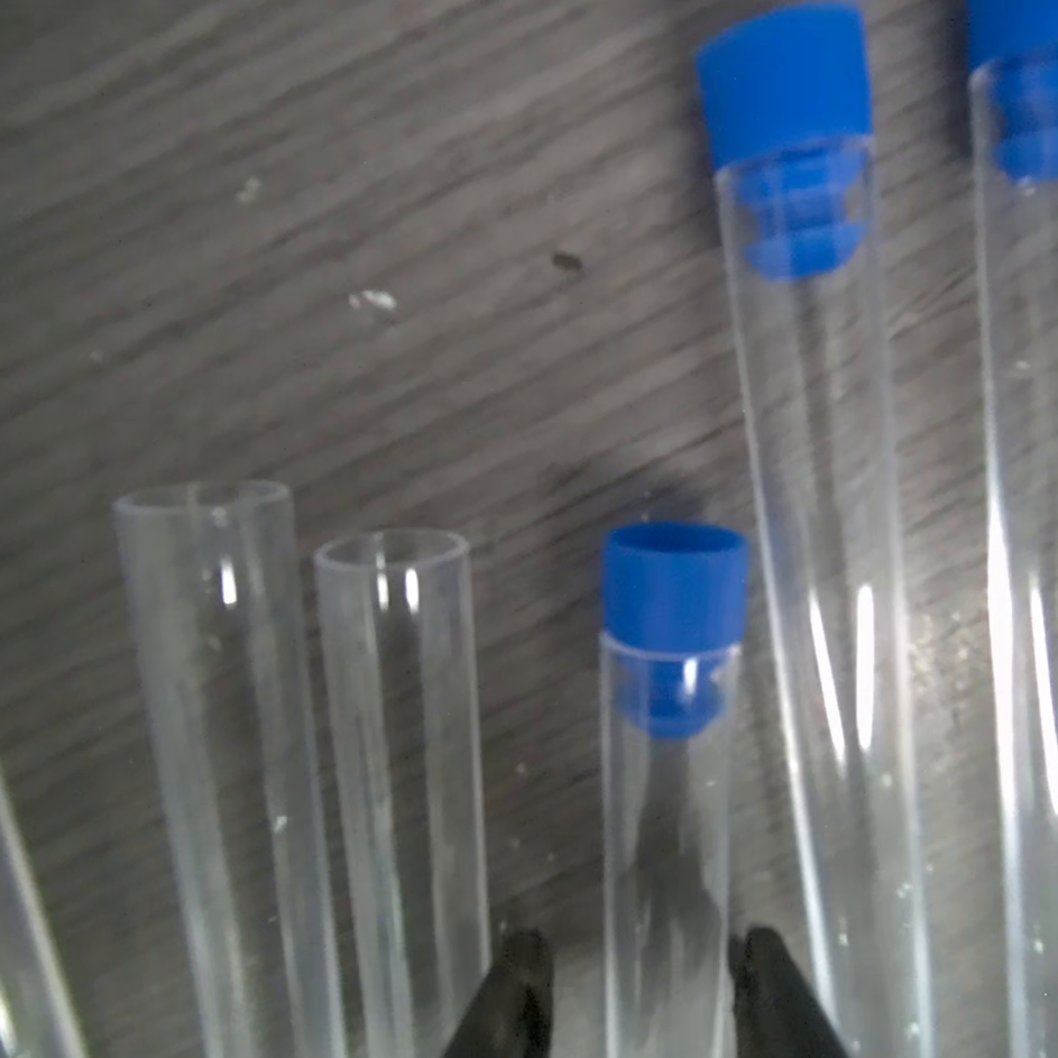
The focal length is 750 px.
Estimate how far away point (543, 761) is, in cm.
9.2
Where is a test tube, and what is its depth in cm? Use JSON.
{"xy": [784, 76], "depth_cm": 7.0}
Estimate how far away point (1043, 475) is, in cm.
9.0
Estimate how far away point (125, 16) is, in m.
0.070
